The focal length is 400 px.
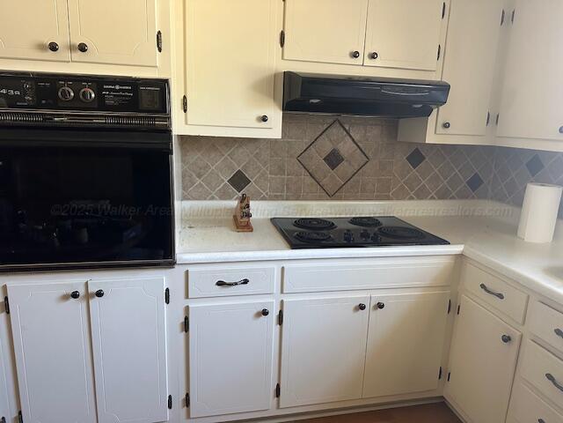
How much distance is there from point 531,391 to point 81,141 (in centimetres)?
193

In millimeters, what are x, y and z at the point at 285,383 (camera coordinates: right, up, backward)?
(19, -808, -1895)

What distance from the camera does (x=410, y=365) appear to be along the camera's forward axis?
2.01m

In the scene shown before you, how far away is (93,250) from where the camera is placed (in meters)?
1.56

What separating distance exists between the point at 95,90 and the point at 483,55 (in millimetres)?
1850

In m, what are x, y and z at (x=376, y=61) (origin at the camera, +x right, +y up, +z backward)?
(0.46, 0.73, -1.96)

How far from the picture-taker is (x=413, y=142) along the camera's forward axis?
232cm

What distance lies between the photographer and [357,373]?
1.96m

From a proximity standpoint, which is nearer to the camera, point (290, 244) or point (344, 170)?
point (290, 244)

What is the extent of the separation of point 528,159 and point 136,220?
2124 mm

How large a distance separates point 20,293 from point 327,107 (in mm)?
1606

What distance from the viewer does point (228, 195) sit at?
2.23 metres

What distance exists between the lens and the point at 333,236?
6.38ft

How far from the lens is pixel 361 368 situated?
1.96m

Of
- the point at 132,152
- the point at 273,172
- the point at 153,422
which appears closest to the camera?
the point at 132,152

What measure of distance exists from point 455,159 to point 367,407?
1.52 meters

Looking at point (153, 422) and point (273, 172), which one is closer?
point (153, 422)

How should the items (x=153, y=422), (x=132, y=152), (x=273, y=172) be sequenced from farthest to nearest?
1. (x=273, y=172)
2. (x=153, y=422)
3. (x=132, y=152)

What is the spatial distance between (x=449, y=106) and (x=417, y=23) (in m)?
0.45

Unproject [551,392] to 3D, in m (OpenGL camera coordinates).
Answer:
(0.97, -0.65, -1.45)

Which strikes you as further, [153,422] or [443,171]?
[443,171]

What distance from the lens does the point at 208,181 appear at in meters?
2.20

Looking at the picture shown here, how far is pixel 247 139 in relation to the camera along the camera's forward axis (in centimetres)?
220
